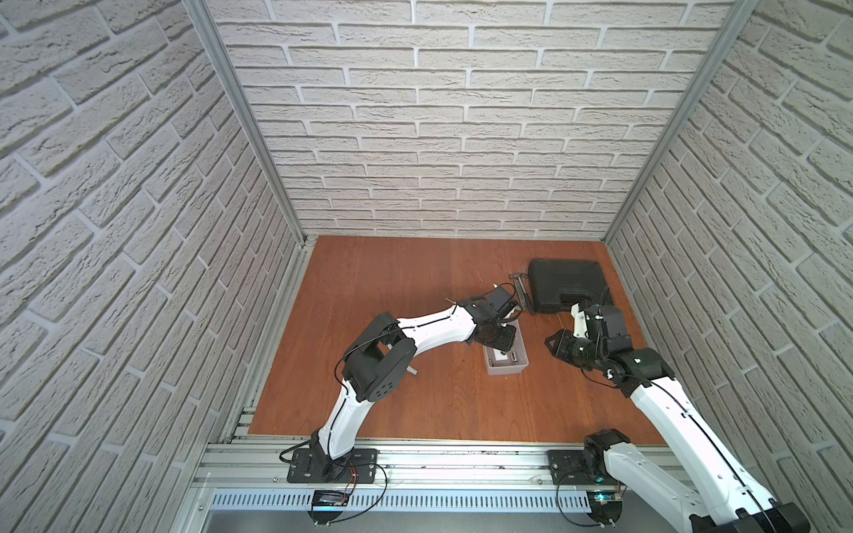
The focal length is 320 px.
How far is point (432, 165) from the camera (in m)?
1.033
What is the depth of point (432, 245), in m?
1.214
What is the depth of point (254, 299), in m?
0.971
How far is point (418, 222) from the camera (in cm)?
122.0
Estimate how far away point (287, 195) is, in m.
1.110
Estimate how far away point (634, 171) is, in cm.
103.9
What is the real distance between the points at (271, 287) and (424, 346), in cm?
72.9
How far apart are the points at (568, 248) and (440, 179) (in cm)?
55.6
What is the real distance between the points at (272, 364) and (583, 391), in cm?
87.5
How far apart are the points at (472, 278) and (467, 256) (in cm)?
10.3
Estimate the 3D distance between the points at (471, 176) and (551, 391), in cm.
70.0
